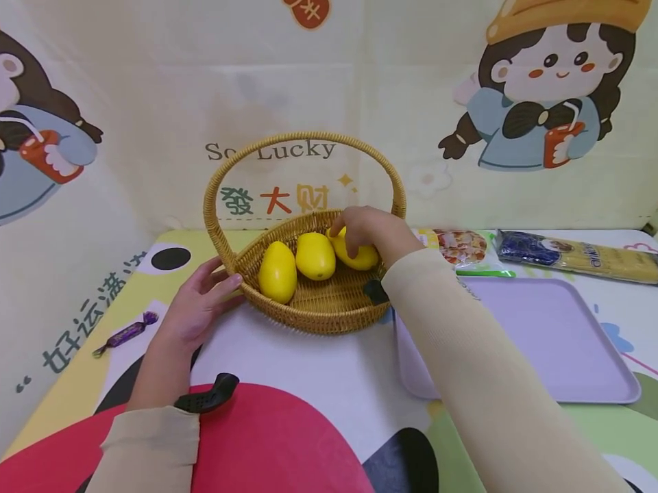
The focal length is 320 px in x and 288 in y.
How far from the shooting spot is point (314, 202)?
61.6 cm

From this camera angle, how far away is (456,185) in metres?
0.57

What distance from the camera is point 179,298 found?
0.44 metres

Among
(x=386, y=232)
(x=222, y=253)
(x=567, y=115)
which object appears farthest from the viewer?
(x=567, y=115)

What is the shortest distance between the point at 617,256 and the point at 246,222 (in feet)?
2.25

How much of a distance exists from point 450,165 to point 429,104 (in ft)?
0.40

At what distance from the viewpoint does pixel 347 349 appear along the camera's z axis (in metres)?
0.45

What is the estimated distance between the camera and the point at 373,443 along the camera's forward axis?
36.1cm

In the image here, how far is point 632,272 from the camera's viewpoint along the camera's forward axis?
1.643 feet

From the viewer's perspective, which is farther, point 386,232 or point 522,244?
point 522,244

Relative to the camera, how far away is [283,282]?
0.48 meters

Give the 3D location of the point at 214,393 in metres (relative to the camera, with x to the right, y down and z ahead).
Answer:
(-0.126, 0.182, 0.364)

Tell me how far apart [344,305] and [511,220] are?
0.39 meters

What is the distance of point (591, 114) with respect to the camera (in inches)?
18.76

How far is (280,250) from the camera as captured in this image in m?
0.52

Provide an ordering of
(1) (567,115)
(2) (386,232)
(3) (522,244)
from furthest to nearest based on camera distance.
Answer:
(3) (522,244) → (1) (567,115) → (2) (386,232)

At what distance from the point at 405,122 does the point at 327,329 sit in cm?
38.3

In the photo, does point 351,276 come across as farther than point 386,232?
Yes

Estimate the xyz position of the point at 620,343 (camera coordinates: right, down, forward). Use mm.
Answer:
(417, 154, 424)

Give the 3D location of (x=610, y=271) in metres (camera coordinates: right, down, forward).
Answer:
(0.479, 0.048, 0.504)

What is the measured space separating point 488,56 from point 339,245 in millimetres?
378

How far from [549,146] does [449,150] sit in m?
0.17
